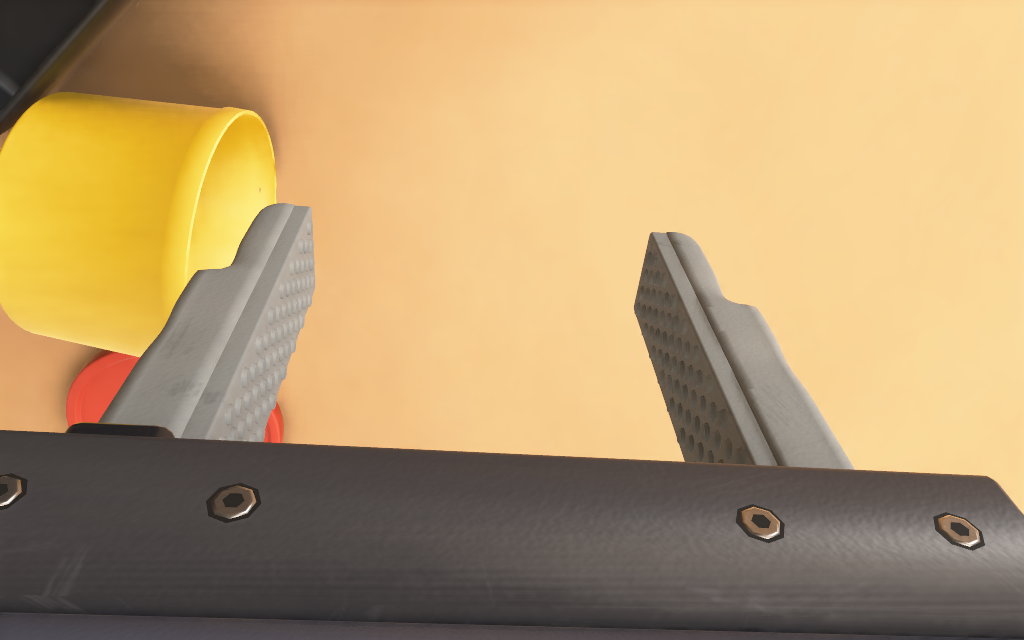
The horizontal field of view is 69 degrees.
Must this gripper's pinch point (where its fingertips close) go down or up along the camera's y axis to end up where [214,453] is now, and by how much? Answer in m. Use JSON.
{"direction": "down", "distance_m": 0.026}

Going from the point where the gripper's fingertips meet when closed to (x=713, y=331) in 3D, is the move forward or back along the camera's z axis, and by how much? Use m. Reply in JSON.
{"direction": "back", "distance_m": 0.035}

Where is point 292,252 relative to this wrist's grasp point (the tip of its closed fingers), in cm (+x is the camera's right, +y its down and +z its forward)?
(-3.4, 0.1, -2.5)

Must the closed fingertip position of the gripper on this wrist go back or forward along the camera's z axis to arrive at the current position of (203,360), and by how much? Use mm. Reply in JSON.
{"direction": "back", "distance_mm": 57}

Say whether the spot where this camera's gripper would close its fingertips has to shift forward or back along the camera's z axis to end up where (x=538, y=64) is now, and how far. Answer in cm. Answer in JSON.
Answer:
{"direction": "forward", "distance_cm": 14.4}

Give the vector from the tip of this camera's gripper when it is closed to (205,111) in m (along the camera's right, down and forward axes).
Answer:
(-0.102, -0.061, 0.104)

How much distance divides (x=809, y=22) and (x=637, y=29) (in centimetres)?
7.0

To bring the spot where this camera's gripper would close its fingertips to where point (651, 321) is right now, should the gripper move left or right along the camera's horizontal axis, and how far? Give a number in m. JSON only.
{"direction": "right", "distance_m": 0.036}

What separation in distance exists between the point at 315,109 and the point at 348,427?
17.5 centimetres

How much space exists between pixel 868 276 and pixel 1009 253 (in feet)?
0.224

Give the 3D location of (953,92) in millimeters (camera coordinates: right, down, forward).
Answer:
(190, -98, 321)

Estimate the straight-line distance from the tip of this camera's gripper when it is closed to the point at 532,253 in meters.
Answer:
0.193

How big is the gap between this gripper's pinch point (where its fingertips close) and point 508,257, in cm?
19.3

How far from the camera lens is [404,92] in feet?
1.021

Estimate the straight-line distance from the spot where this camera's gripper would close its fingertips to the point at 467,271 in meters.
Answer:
0.196

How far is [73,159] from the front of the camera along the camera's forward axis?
243mm

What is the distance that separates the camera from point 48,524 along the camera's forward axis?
65 millimetres

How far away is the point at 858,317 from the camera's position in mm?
384

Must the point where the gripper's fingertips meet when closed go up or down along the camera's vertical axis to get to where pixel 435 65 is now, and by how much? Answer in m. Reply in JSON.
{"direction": "up", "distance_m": 0.091}

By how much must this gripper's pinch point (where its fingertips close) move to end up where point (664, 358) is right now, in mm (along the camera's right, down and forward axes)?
(36, 21, -21)
